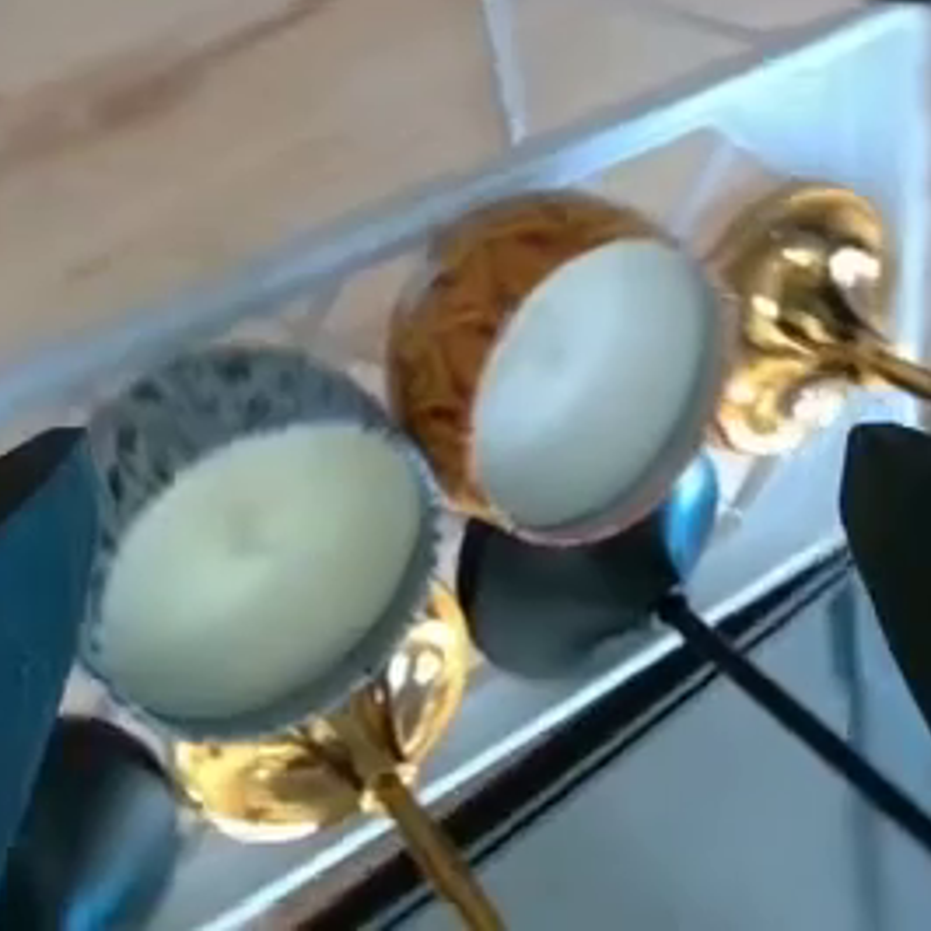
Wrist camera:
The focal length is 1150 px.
### how wide would u say the small pale candle at (x=589, y=393) is
No need to be exact. Answer in a sentence.
That'd be about 6 centimetres.

### depth from camera for the small pale candle at (x=589, y=393)
No need to be exact. Tell me briefly.
About 20 centimetres.

